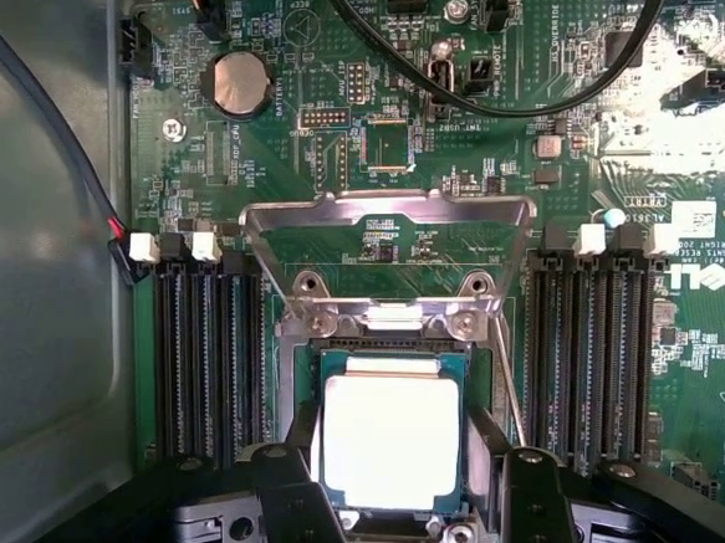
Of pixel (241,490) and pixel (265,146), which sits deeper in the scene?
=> Pixel (265,146).
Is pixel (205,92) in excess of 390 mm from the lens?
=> No.
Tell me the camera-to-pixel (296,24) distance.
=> 164 mm.
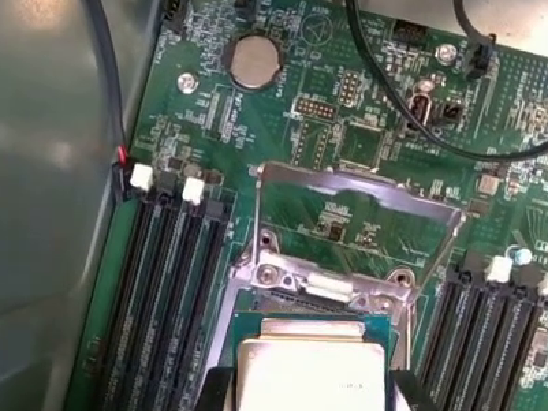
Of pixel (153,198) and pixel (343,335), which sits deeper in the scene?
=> Pixel (153,198).
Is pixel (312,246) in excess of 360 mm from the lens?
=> No.
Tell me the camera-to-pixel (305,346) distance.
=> 142 mm.
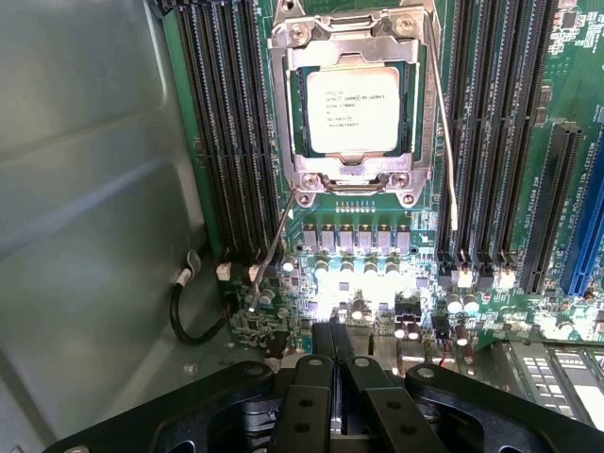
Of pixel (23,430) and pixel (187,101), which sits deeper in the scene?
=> Pixel (187,101).
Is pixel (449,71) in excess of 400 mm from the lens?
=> No.
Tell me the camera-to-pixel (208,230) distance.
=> 231 mm.
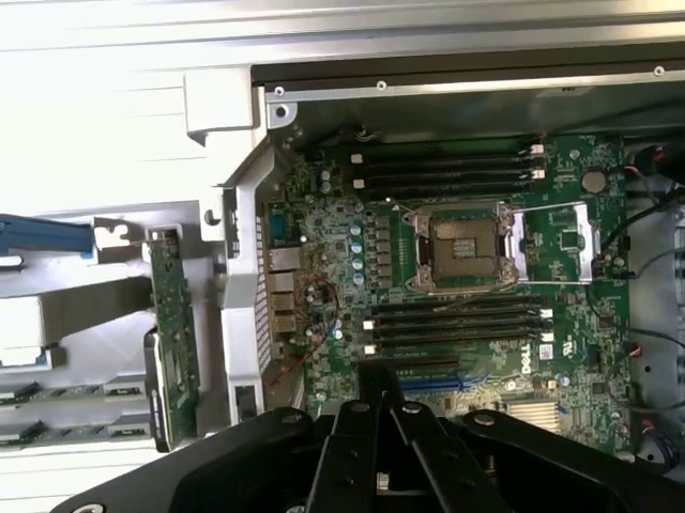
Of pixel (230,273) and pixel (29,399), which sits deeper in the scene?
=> Pixel (29,399).
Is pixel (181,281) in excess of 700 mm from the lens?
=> No.
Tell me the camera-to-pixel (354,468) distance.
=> 81 mm.
